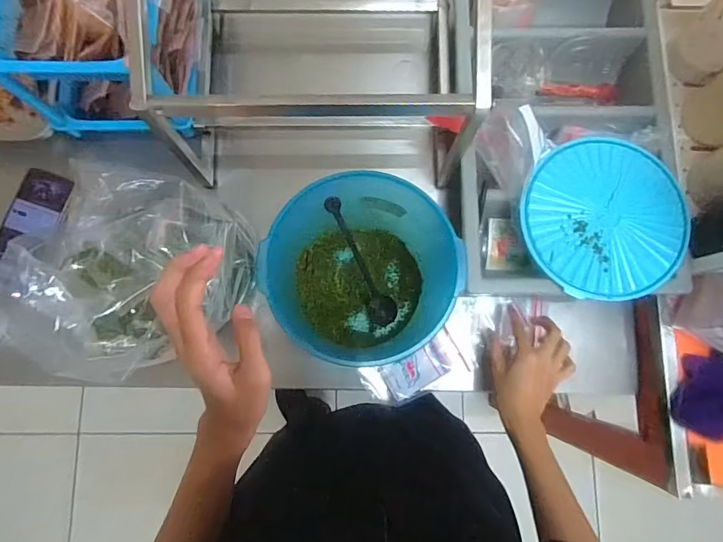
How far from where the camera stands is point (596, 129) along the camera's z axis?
627 mm

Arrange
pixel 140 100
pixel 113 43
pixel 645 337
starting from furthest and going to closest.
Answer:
pixel 645 337 → pixel 113 43 → pixel 140 100

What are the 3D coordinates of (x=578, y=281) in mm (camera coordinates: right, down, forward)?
(269, 13, 552)

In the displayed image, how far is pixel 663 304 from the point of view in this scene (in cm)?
60.0

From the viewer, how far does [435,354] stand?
62.6 cm

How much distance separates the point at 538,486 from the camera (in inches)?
19.64

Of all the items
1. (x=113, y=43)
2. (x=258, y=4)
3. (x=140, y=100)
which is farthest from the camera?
(x=258, y=4)

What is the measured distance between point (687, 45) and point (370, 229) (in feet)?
1.692

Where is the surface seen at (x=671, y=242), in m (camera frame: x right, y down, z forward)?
(0.384, -0.035, 0.554)

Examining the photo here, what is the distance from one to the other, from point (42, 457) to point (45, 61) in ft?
4.383

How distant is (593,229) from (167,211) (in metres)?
0.545

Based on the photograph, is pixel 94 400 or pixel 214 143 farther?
pixel 94 400

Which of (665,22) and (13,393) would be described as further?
(13,393)

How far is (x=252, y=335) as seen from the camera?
31.9cm

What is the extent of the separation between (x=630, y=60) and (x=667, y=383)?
45.9cm

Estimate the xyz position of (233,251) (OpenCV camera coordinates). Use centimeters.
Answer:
(-16.6, -2.6, 57.9)

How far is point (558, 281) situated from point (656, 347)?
0.605 feet

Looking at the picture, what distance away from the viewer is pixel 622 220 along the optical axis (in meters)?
0.563

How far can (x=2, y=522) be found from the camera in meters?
1.304

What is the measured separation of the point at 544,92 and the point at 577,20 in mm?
144

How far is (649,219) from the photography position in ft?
1.839

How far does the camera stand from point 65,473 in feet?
4.430

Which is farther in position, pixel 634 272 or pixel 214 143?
pixel 214 143
